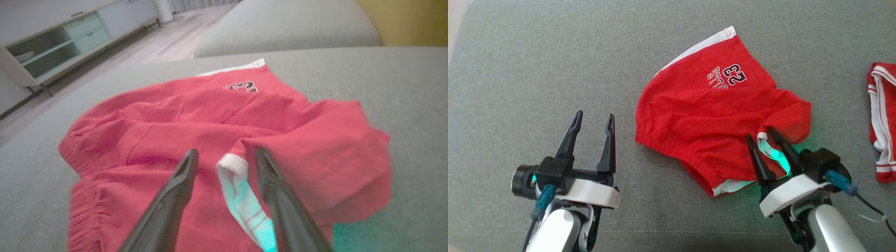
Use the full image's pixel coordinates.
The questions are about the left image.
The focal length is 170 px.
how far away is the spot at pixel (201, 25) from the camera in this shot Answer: 228.8 centimetres
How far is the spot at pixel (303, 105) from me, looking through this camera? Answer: 14.6 centimetres
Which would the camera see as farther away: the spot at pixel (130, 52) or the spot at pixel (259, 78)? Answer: the spot at pixel (130, 52)
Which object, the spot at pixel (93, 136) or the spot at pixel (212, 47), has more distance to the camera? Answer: the spot at pixel (212, 47)
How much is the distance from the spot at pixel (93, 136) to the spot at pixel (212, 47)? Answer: 49.1 centimetres
